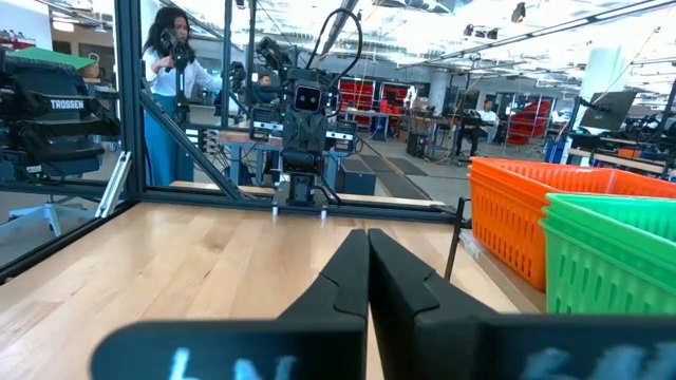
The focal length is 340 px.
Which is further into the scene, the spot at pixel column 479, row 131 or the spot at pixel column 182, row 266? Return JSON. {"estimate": "spot at pixel column 479, row 131"}
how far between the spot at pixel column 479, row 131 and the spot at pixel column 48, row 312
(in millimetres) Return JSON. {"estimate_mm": 5455}
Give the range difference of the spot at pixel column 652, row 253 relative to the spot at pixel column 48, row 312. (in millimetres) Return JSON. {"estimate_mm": -238}
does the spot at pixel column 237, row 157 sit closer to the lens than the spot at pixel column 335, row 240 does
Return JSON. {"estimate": false}
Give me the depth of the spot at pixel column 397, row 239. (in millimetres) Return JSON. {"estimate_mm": 685}
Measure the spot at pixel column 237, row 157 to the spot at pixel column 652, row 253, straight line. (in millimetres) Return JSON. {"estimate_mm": 2016}
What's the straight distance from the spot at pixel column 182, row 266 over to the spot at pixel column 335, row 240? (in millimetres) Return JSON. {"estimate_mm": 268}
